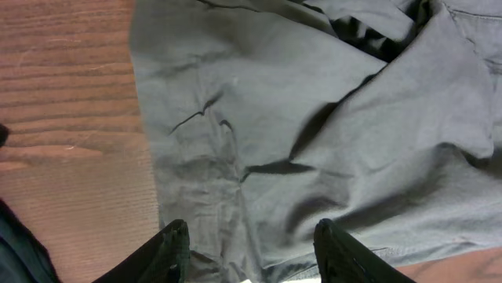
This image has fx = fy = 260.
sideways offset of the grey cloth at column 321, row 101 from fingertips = Right: 6.1 cm
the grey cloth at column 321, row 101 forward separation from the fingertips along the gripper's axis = 14.5 cm
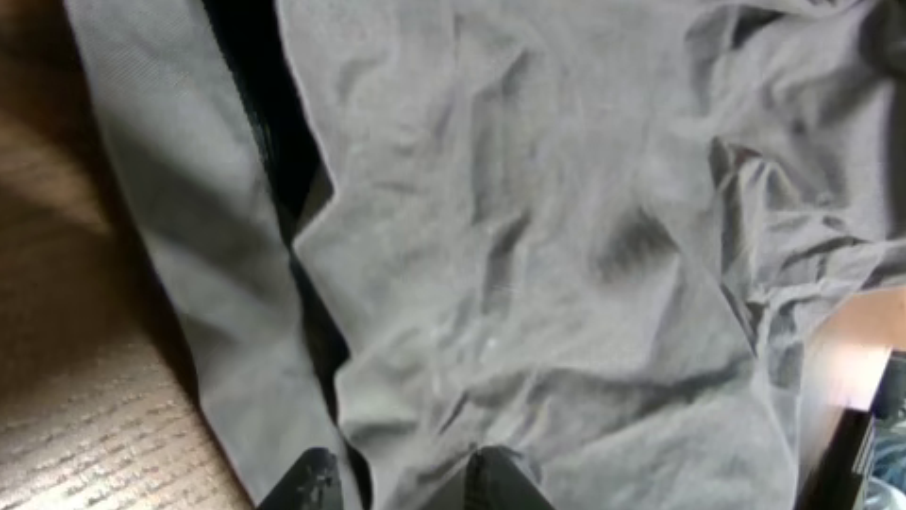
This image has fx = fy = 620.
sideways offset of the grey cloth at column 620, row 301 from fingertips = Right: 7.6 cm
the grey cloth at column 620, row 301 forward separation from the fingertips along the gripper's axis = 11.7 cm
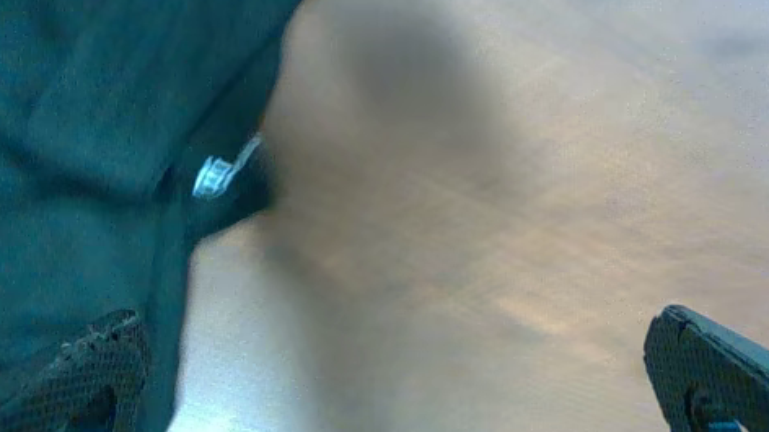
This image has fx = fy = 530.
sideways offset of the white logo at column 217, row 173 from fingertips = Left: 9.4 cm
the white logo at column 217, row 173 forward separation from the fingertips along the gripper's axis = 16.8 cm
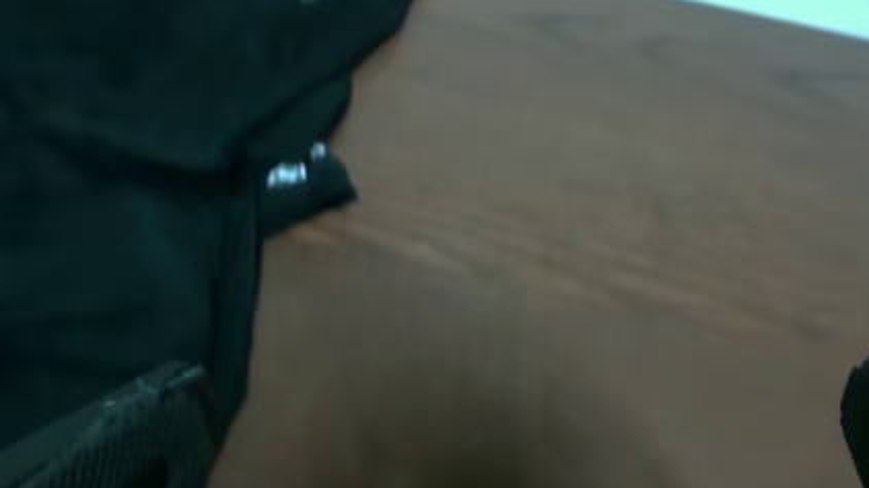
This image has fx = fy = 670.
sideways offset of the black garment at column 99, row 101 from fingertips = Left: 20.6 cm
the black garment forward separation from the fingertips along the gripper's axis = 22.4 cm
